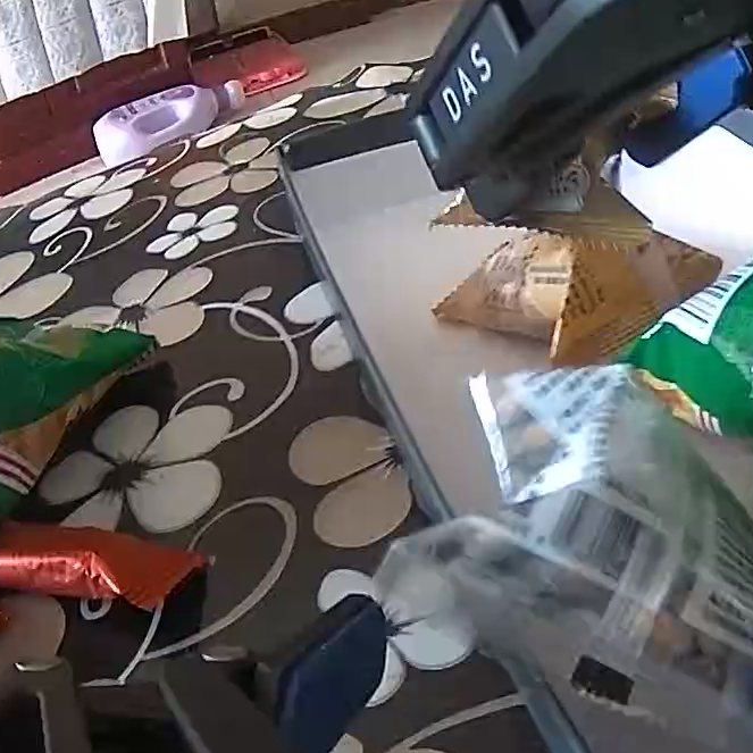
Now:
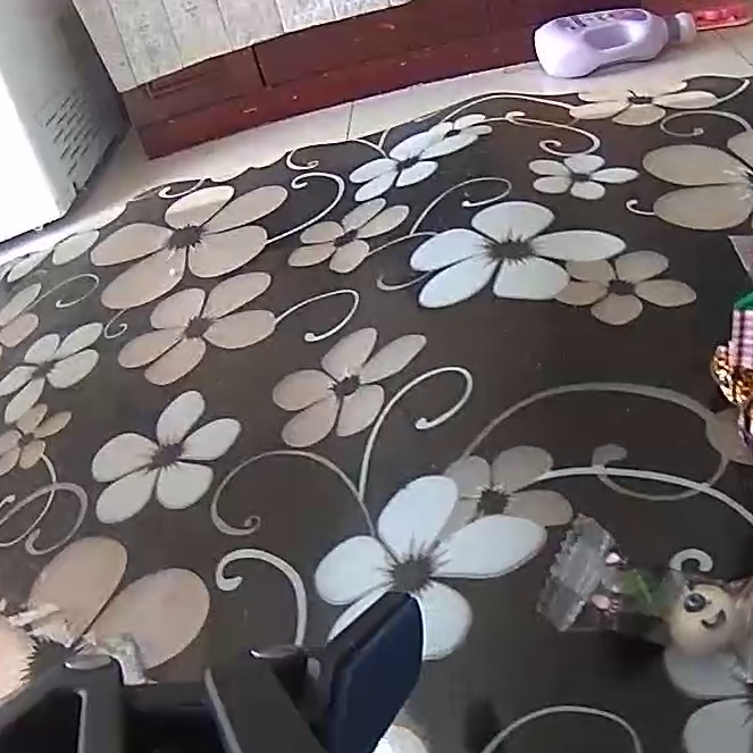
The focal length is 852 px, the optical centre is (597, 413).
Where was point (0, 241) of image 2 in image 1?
out of view
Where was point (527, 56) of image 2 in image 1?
[91, 152]
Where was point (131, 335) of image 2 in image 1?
out of view
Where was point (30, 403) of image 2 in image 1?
out of view
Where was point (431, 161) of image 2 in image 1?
out of view
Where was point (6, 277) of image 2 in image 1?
out of view
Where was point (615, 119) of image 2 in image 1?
out of view
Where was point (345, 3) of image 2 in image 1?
out of view
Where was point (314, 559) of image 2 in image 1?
out of view
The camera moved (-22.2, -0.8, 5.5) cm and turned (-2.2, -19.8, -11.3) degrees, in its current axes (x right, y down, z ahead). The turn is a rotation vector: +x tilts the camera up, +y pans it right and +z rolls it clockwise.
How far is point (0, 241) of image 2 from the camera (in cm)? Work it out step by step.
Match in image 1: out of view, so can't triangulate
Depth ≈ 142.5 cm
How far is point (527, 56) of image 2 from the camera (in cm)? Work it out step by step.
Match in image 1: (91, 152)
Lens distortion: too large to triangulate
Depth ≈ 166.3 cm
